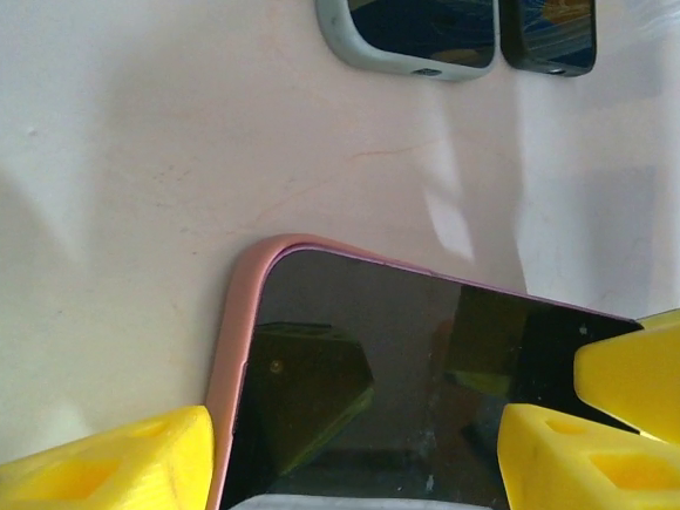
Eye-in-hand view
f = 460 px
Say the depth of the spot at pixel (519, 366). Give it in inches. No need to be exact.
Looks like 6 inches.

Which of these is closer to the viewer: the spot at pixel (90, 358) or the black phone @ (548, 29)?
the spot at pixel (90, 358)

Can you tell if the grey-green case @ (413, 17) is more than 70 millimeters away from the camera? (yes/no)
Yes.

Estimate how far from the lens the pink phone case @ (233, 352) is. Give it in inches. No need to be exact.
4 inches or so.

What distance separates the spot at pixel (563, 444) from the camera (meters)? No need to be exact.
I'd estimate 0.07 meters.

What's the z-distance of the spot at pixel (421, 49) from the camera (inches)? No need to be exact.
It's roughly 5 inches from the lens.

